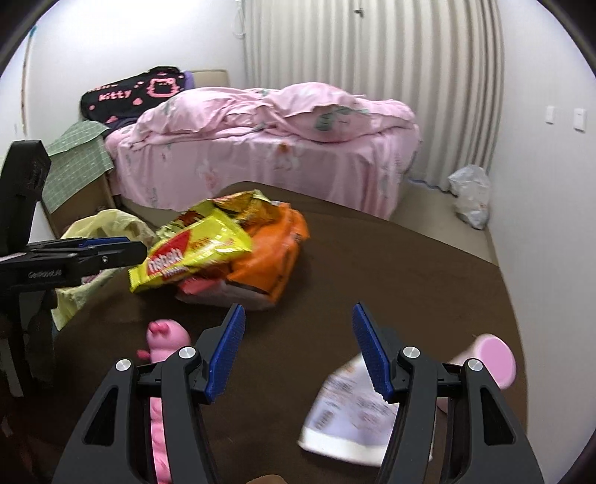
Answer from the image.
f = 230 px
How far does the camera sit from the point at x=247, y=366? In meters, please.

0.172

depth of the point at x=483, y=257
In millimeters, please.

1070

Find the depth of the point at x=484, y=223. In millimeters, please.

1271

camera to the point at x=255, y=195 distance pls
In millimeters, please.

249

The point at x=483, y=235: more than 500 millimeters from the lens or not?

yes

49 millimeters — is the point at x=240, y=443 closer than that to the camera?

no

